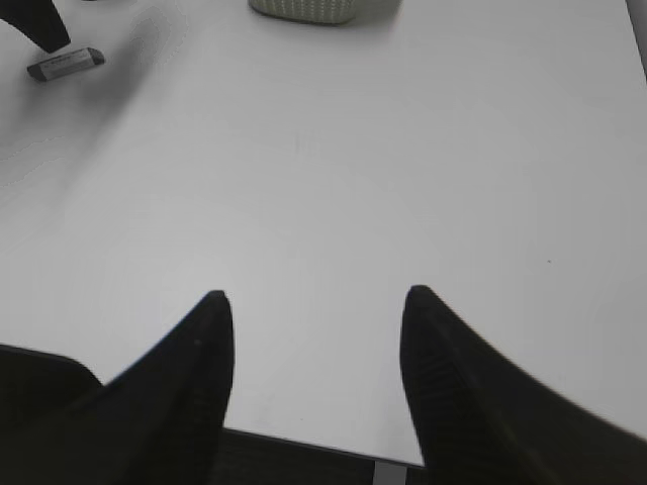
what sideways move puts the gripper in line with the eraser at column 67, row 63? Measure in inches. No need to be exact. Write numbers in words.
Left by nine inches.
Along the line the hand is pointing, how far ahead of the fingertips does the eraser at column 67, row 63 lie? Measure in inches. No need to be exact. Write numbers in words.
Fifteen inches.
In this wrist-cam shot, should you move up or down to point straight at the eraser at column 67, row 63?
Up.
